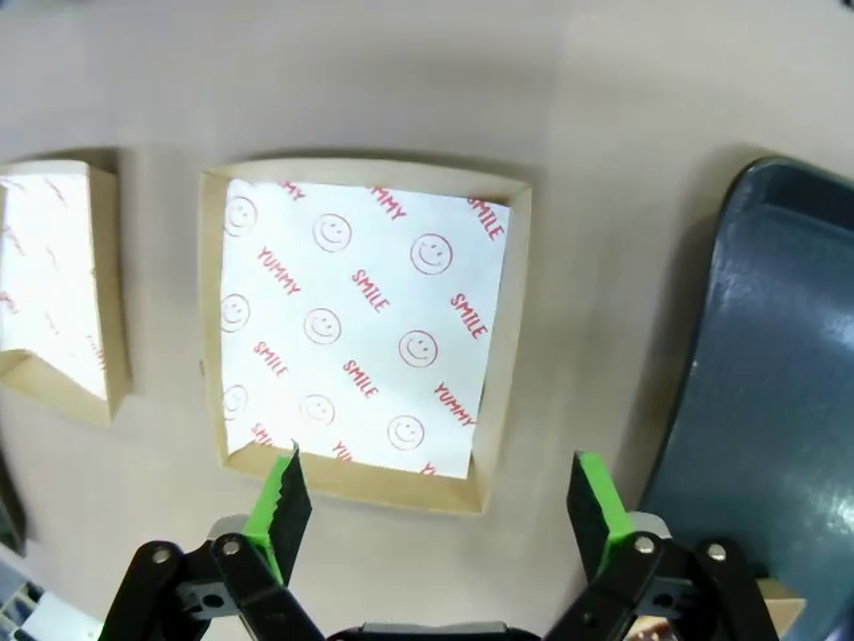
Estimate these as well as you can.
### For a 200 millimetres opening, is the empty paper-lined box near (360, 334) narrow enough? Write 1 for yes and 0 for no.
1

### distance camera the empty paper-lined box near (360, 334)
approximately 0.216 metres

